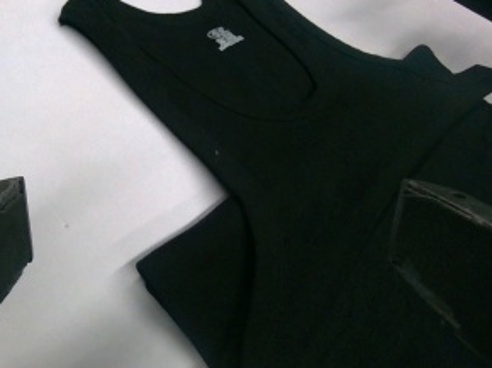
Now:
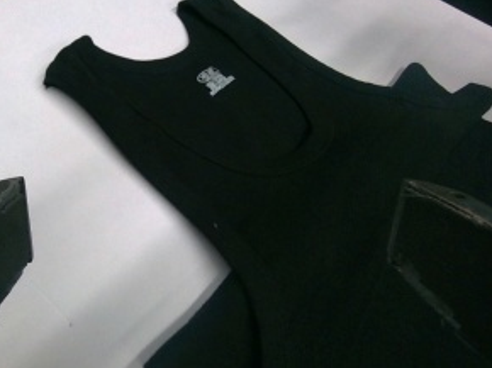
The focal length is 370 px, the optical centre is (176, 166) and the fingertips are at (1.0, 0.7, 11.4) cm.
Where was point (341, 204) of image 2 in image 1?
[342, 151]
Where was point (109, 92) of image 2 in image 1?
[122, 33]
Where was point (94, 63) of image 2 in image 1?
[109, 9]
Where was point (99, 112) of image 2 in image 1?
[110, 49]
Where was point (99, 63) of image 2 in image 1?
[114, 9]
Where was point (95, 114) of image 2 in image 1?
[107, 51]
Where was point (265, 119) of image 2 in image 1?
[271, 75]
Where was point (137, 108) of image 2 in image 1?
[148, 50]
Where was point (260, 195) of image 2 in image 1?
[262, 135]
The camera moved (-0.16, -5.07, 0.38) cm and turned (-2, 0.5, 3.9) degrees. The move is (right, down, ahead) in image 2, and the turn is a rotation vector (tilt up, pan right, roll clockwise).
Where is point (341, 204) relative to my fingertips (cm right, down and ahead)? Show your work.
Same point in image 1: (342, 151)
Lens distortion: small
With the camera's turn undone = (342, 151) rotated by (2, -0.5, -3.9) degrees = (337, 127)
Shift in y = 127 − 204 = -77 px
Pixels from centre = 127 − 166 = -39 px
Depth = (focal length × move down − pixels from centre × move ahead) ÷ shift = (370 × (-5.07) − (-39) × 0.38) ÷ (-77) = (-1875.9 − (-14.82)) ÷ (-77) = -1861.08 ÷ (-77) = 24.2 cm
Right of the camera = (x − centre x) × depth ÷ focal length = (341 − 176) × 24.2 ÷ 370 = 10.8 cm
Down from the camera = (y − centre y) × depth ÷ focal length = (204 − 166) × 24.2 ÷ 370 = 2.5 cm
Offset = (right, down, depth) − fingertips = (10.8, 2.5, 24.2) − (1.0, 0.7, 11.4) = (9.8, 1.8, 12.8) cm
If I closed now, would that point be between the fingertips? no
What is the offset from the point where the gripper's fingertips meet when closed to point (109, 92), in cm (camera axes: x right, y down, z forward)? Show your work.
Same point in image 1: (122, 33)
Lens distortion: small
With the camera's turn undone = (122, 33) rotated by (2, -0.5, -3.9) degrees = (108, 22)
Shift in y = 22 − 92 = -70 px
Pixels from centre = 22 − 166 = -144 px
Depth = (focal length × move down − pixels from centre × move ahead) ÷ shift = (370 × (-5.07) − (-144) × 0.38) ÷ (-70) = (-1875.9 − (-54.72)) ÷ (-70) = -1821.18 ÷ (-70) = 26.0 cm
Right of the camera = (x − centre x) × depth ÷ focal length = (109 − 176) × 26.0 ÷ 370 = -4.7 cm
Down from the camera = (y − centre y) × depth ÷ focal length = (92 − 166) × 26.0 ÷ 370 = -5.2 cm
Offset = (right, down, depth) − fingertips = (-4.7, -5.2, 26.0) − (1.0, 0.7, 11.4) = (-5.7, -5.9, 14.6) cm
If I closed now, would that point be between the fingertips? no
